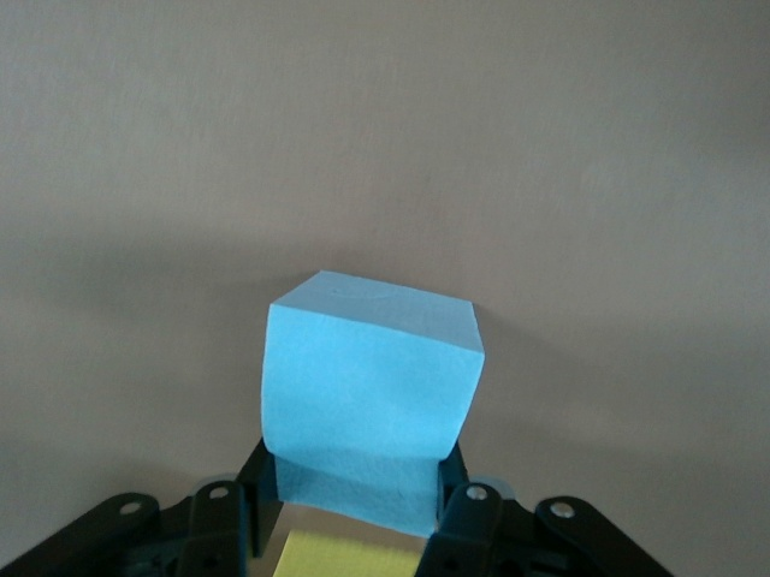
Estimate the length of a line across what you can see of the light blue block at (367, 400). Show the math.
Real size ≈ 5.5 cm
Edges: (263, 377), (462, 422)
Size in pixels = √((462 - 263)² + (422 - 377)²) = 204 px
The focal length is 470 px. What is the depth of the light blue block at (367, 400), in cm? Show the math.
Distance from the camera = focal length · real size / size in pixels = 470 · 5.5 / 204 = 12.7 cm
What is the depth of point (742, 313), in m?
0.18
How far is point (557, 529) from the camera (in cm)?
10.0
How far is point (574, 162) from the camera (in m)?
0.17
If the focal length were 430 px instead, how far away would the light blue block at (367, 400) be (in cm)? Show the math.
Distance from the camera = focal length · real size / size in pixels = 430 · 5.5 / 204 = 11.6 cm
